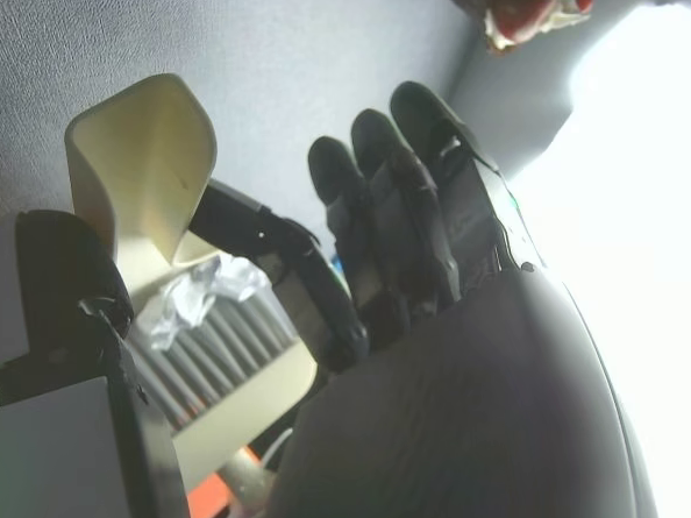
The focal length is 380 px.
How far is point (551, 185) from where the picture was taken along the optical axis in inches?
13.04

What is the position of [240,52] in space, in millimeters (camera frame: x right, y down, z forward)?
(-43, -85, 169)

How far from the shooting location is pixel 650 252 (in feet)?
0.98

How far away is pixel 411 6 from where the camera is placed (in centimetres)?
22.7

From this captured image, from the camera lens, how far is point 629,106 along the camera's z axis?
0.25 meters

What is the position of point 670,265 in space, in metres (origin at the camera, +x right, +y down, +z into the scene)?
(0.270, 0.005, 0.293)

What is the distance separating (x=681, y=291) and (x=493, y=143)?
20.7cm

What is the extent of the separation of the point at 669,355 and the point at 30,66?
1.596 feet

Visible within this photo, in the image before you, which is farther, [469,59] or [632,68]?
[469,59]

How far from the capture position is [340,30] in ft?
0.66

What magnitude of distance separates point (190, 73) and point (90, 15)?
4.0 centimetres

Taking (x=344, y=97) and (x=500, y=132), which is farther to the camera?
(x=500, y=132)

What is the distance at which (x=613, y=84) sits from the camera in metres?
0.25

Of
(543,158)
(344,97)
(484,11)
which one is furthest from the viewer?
(543,158)

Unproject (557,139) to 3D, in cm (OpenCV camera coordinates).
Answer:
(17.3, -9.8, 30.3)

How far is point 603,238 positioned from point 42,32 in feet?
1.25

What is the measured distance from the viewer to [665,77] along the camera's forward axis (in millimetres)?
226

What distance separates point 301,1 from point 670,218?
296mm

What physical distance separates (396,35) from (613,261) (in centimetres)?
27.1

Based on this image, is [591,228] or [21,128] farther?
[591,228]

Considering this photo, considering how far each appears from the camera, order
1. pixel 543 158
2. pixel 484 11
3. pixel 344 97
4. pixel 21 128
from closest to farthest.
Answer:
pixel 21 128
pixel 484 11
pixel 344 97
pixel 543 158

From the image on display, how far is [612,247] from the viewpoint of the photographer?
1.057 ft

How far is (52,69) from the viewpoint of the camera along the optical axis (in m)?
0.12
